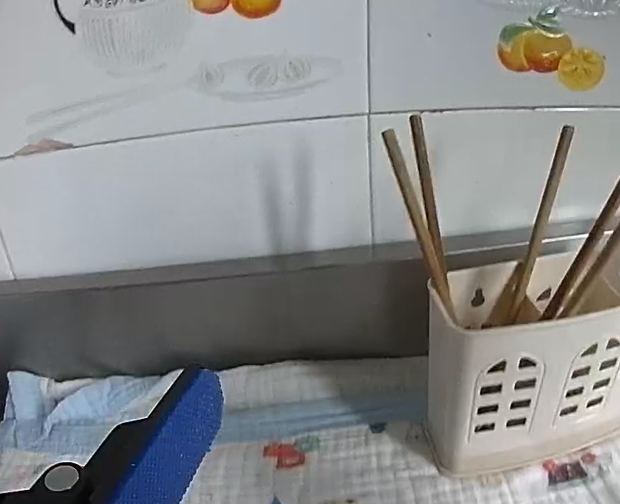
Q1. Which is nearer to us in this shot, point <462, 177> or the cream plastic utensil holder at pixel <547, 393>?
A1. cream plastic utensil holder at pixel <547, 393>

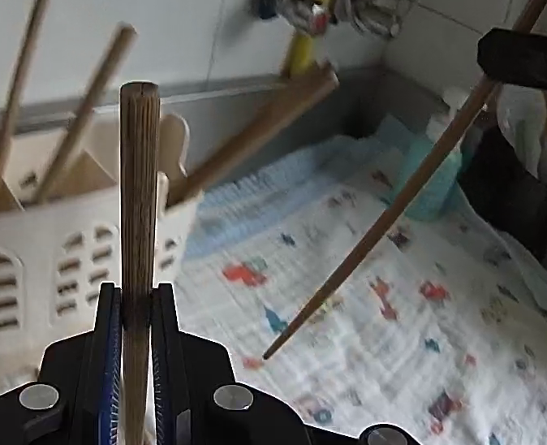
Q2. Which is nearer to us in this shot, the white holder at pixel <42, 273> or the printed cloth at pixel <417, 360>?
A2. white holder

